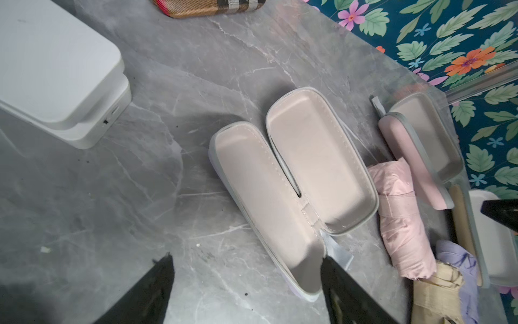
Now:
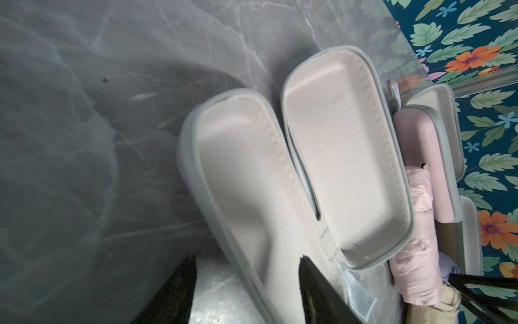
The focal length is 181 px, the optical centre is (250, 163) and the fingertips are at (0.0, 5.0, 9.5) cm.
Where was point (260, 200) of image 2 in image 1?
[257, 183]
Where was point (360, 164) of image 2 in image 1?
[330, 159]
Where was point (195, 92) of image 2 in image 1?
[216, 125]
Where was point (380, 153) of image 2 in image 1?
[343, 150]
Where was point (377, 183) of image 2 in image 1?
[347, 171]
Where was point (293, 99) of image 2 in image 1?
[275, 122]
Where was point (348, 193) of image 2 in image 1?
[323, 179]
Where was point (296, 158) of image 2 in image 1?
[279, 157]
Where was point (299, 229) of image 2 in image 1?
[286, 203]
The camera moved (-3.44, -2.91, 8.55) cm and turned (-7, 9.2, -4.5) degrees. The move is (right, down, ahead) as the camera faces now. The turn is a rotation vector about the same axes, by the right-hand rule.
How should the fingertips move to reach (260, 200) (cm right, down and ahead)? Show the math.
In image 1: (257, 183)
Lens distortion: small
With the camera's turn undone = (257, 183) rotated by (7, -9.2, 4.5) degrees = (227, 160)
Disparity in y = 160 - 200 = -40 px
Pixels from centre = 160 - 163 = -3 px
Depth = (focal length × move down - pixels from centre × move ahead) / disparity = (181 × (-2.91) - (-3) × 8.55) / (-40) = (-526.71 - (-25.65)) / (-40) = -501.06 / (-40) = 12.5 cm
Right of the camera ≈ 0.7 cm
Down from the camera ≈ 2.4 cm
Offset = (right, down, depth) - fingertips = (0.7, 2.4, 12.5) - (0.0, 5.0, 9.5) = (0.7, -2.6, 3.0) cm
Between the fingers? no
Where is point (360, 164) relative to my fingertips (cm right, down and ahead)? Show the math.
In image 1: (330, 159)
Lens distortion: small
With the camera's turn undone = (330, 159) rotated by (7, -9.2, 4.5) degrees = (299, 142)
Disparity in x = 299 - 360 = -61 px
Pixels from centre = 299 - 250 = 49 px
Depth = (focal length × move right - pixels from centre × move ahead) / disparity = (181 × (-3.44) - 49 × 8.55) / (-61) = (-622.64 - 418.95) / (-61) = -1041.59 / (-61) = 17.1 cm
Right of the camera = (x - centre x) × depth / focal length = (360 - 250) × 17.1 / 181 = 10.4 cm
Down from the camera = (y - centre y) × depth / focal length = (164 - 163) × 17.1 / 181 = 0.1 cm
Offset = (right, down, depth) - fingertips = (10.4, 0.1, 17.1) - (0.0, 5.0, 9.5) = (10.4, -4.9, 7.6) cm
Between the fingers? no
